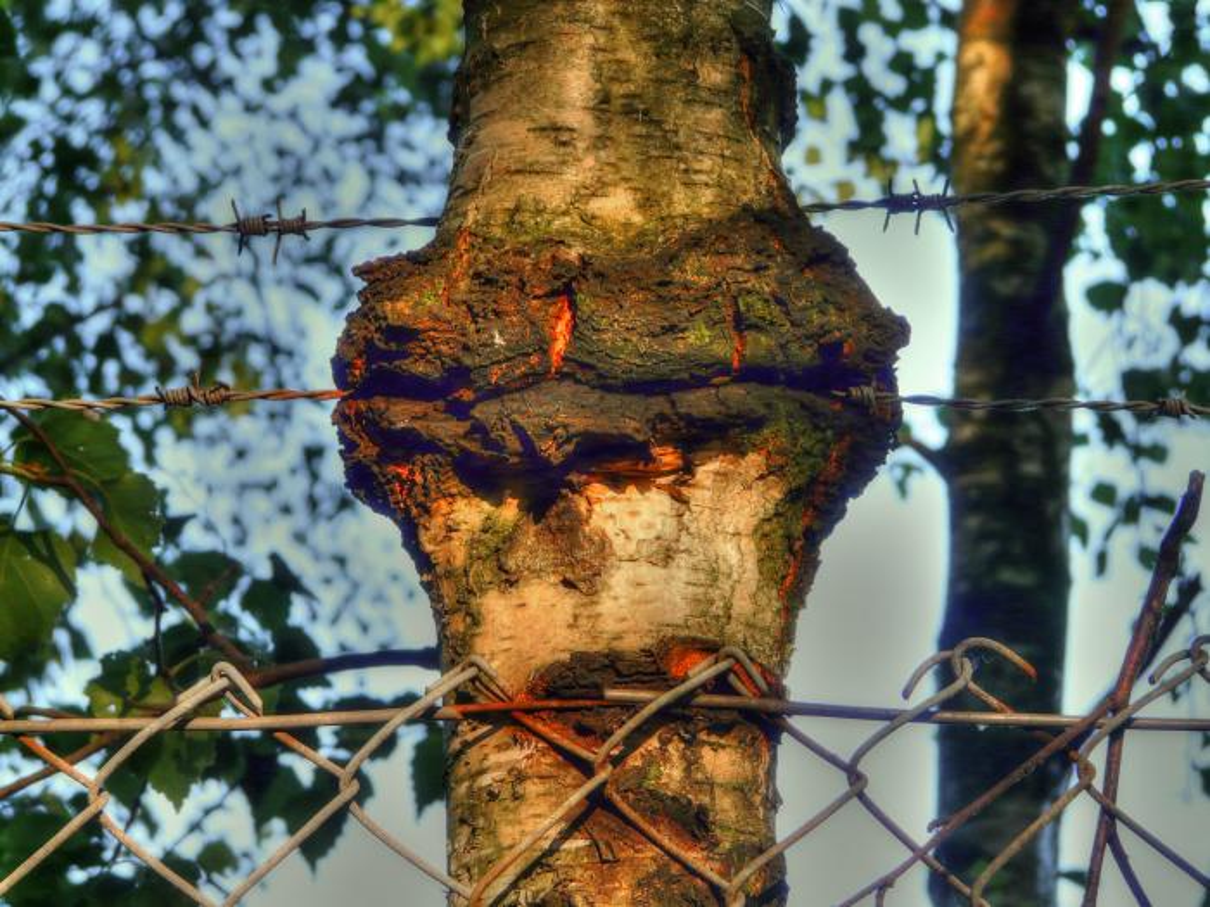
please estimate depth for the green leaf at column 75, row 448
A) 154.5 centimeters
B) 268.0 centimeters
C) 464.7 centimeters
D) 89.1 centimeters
D

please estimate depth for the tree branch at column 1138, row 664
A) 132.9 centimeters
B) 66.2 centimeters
B

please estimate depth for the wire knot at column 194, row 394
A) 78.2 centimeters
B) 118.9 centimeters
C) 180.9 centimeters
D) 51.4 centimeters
A

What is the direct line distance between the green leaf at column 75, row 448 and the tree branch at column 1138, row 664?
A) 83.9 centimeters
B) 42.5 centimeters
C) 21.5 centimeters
B

